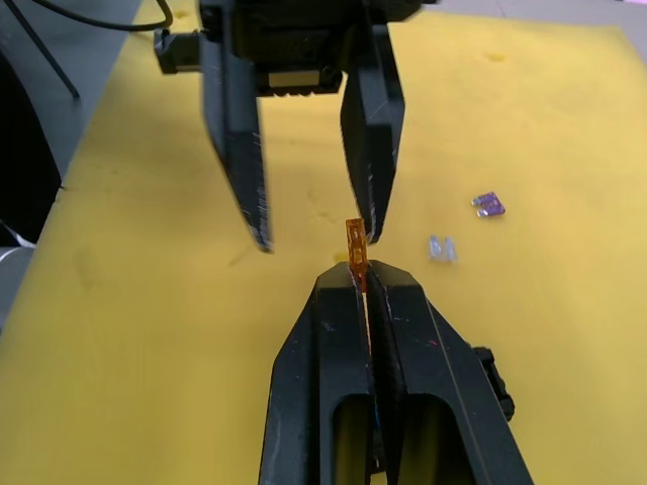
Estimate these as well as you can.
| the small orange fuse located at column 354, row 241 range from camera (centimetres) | 10 |
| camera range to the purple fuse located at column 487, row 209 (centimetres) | 28 |
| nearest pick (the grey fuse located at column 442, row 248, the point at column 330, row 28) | point at column 330, row 28 |
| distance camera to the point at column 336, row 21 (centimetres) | 12 |
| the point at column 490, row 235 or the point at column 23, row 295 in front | point at column 23, row 295 |
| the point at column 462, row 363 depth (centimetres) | 7 |
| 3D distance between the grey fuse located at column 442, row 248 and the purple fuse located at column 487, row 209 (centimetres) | 5 |
